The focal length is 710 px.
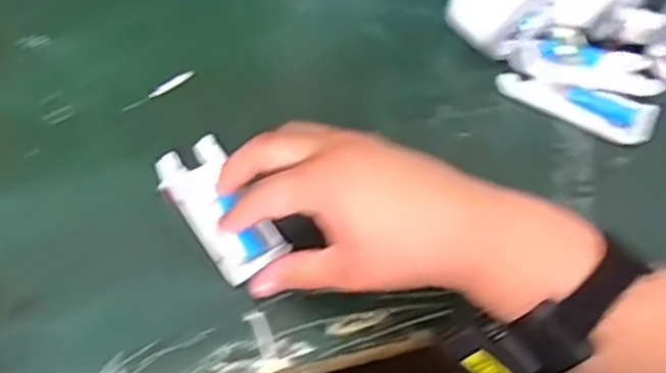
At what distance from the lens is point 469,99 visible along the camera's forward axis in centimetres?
55.6

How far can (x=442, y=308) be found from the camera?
443 mm

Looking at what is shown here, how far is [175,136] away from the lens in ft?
1.641

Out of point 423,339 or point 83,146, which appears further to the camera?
point 83,146

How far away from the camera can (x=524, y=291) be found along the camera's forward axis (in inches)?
14.91

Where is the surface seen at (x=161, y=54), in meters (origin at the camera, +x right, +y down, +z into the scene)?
(-0.132, -0.102, 0.530)

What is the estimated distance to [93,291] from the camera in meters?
0.435

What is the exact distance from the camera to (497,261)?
378 mm

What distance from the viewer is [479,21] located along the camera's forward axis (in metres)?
0.563

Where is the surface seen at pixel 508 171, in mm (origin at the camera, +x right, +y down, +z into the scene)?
(125, -11, 526)

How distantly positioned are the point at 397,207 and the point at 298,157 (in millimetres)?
64

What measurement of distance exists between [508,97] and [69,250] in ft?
1.121

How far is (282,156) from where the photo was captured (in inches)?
16.42

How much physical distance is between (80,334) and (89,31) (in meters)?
0.241

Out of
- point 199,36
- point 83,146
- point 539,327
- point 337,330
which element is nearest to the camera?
point 539,327

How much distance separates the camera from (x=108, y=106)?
503 mm

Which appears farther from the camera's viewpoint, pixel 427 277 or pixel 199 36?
pixel 199 36

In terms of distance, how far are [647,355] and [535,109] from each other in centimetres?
21.8

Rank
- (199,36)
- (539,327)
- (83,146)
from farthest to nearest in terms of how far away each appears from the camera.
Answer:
(199,36) > (83,146) > (539,327)

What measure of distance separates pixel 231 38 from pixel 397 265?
258 mm

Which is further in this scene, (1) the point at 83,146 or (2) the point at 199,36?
(2) the point at 199,36

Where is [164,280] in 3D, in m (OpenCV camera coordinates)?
(-0.109, 0.061, 0.449)

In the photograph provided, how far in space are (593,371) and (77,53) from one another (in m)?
0.408
